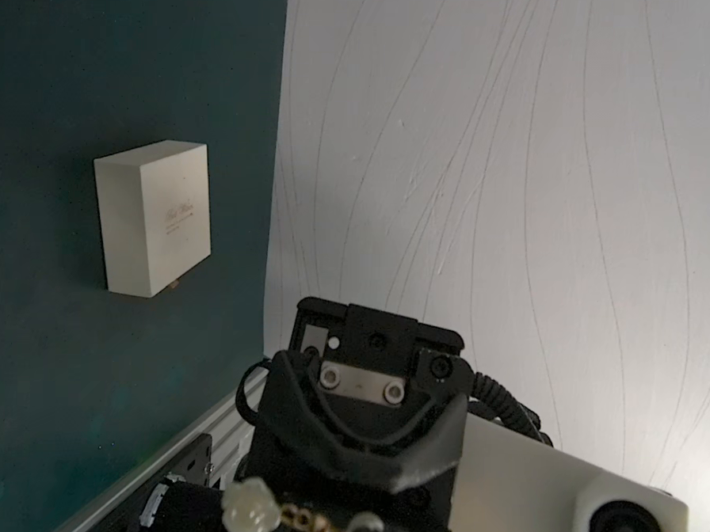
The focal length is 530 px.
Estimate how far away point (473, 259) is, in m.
0.701
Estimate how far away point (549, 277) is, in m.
0.690
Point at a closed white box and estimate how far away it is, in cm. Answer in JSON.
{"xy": [156, 218], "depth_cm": 37.4}
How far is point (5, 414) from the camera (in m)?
0.310
